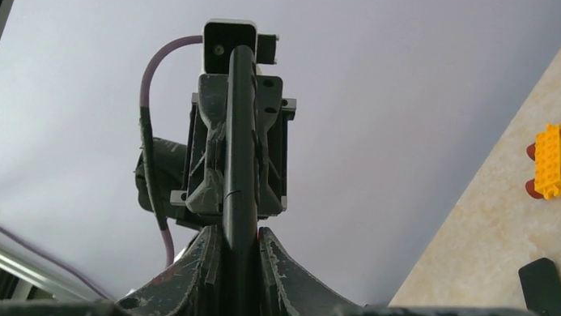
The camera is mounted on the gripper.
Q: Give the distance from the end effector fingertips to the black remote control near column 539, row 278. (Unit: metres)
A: Approximately 0.420 metres
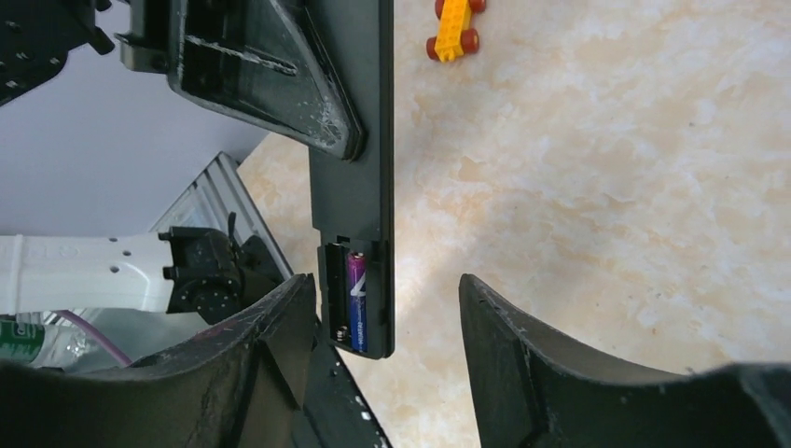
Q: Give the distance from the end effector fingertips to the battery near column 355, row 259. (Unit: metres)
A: Approximately 0.022 metres
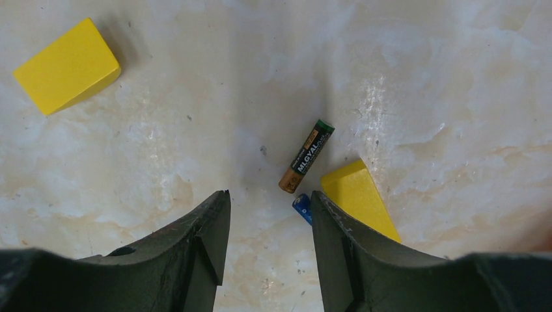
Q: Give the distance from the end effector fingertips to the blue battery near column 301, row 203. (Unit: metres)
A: Approximately 0.021 metres
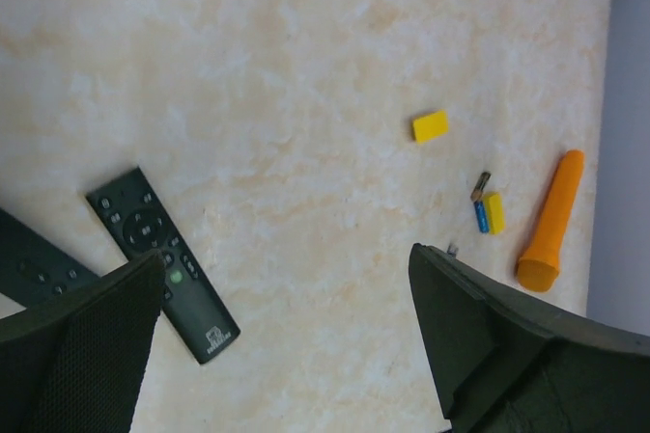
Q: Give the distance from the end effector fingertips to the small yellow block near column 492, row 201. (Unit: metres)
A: Approximately 0.443 metres
